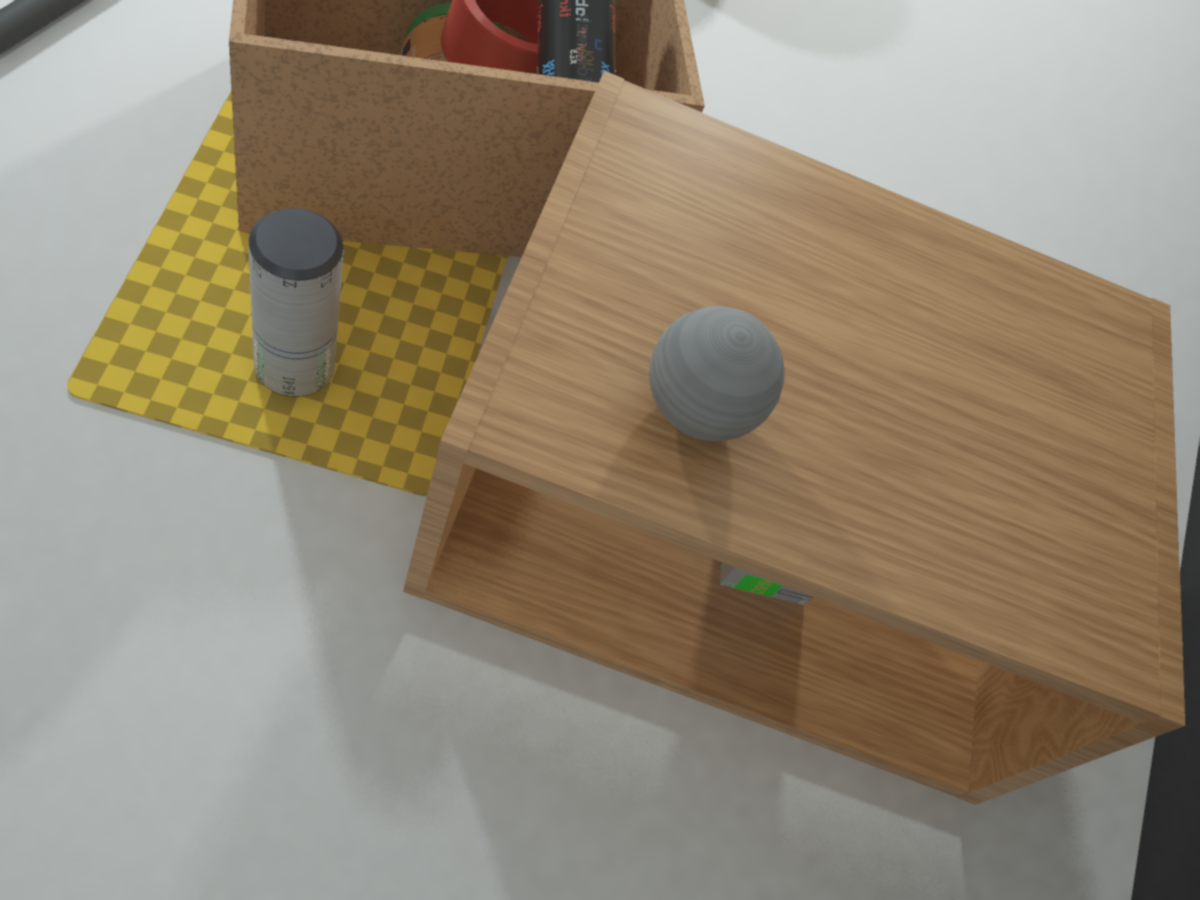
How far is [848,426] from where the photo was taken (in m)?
0.57

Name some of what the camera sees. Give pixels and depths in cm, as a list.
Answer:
- ball (716, 373): 49.2 cm

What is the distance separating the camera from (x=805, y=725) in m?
0.68

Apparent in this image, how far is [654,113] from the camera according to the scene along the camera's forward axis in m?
0.66

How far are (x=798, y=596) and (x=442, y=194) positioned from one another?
14.75 inches

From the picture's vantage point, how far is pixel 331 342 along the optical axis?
0.68 meters

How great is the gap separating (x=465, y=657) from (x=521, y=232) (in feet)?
1.07

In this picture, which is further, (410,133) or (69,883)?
(410,133)

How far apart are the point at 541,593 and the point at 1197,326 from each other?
70.6 cm

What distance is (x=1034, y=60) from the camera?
1.14 m

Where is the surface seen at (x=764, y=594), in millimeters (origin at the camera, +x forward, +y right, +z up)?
(713, 111, -97)

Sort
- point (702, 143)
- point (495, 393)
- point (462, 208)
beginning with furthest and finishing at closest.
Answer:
point (462, 208) > point (702, 143) > point (495, 393)

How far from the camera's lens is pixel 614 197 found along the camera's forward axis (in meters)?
0.61

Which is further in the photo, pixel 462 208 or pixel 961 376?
pixel 462 208

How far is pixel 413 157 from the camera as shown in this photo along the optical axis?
0.72m

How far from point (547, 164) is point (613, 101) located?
0.316 ft

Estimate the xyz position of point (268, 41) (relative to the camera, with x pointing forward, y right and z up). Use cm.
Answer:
(63.2, -19.8, 24.4)

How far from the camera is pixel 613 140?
63.7cm
